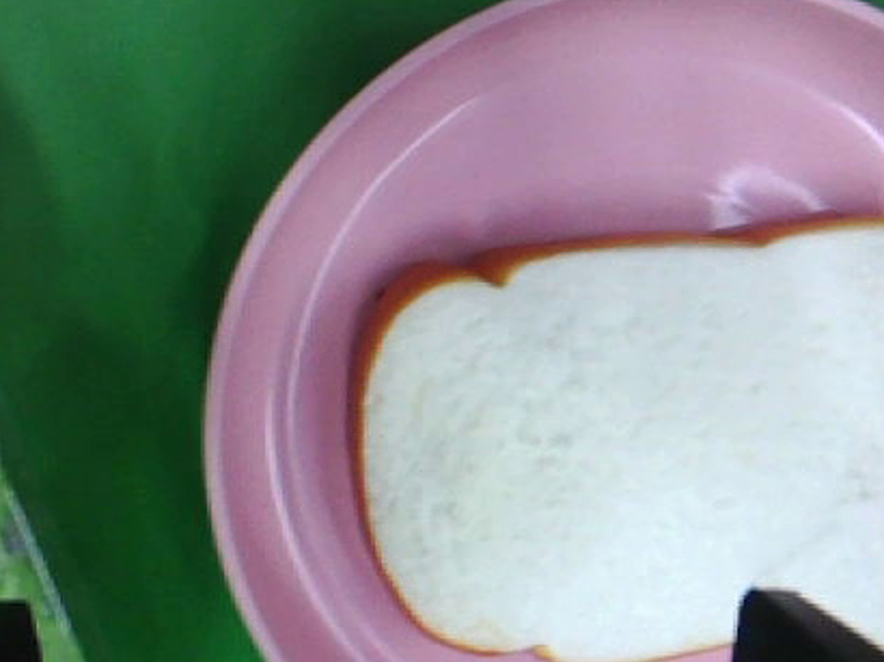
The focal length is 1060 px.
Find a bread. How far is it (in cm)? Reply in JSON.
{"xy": [611, 436], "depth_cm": 24.2}
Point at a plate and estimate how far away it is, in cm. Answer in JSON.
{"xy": [669, 98], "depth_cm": 24.6}
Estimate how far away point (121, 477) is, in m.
0.26
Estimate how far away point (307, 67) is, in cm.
24.8
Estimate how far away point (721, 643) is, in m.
0.25
